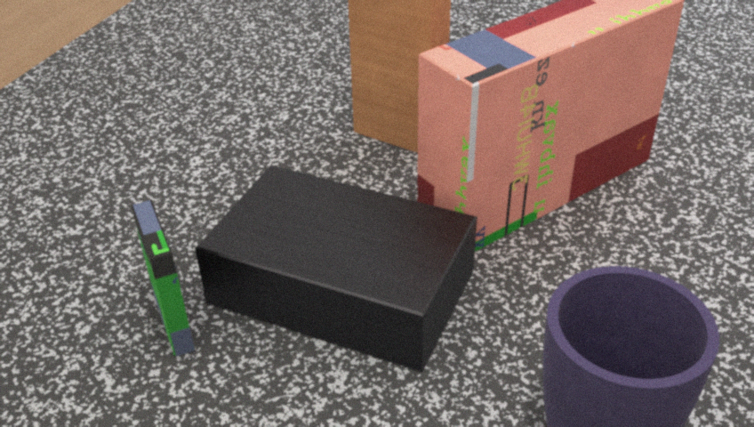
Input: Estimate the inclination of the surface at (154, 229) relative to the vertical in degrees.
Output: 90
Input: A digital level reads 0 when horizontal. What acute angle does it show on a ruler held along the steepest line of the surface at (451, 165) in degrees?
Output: 90
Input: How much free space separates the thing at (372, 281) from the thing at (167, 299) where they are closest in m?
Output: 0.01
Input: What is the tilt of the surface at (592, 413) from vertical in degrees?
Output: 4
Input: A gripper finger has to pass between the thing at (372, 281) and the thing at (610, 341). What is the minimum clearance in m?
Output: 0.04
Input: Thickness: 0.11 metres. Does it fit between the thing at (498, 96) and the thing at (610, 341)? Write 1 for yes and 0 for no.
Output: 0
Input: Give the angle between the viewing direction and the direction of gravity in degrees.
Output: 51
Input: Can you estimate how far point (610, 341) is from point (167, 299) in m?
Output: 0.16
